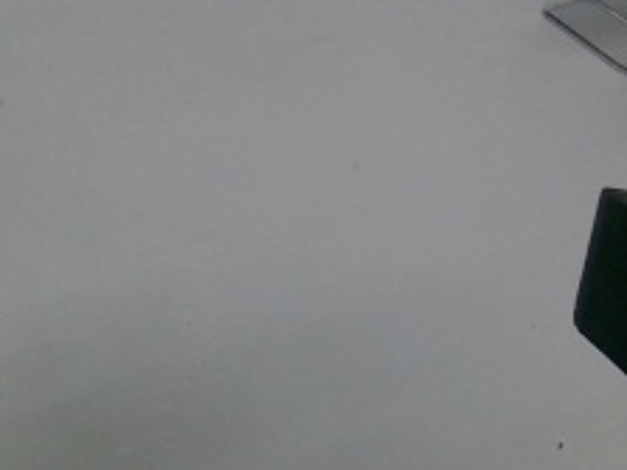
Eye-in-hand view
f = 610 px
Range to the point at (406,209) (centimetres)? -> 22.6
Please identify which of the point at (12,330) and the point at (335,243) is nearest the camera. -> point at (12,330)
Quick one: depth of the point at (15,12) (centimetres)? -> 24.8
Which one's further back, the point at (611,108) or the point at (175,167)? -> point at (611,108)
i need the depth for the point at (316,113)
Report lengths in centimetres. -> 24.8
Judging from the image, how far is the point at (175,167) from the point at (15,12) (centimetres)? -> 11.4
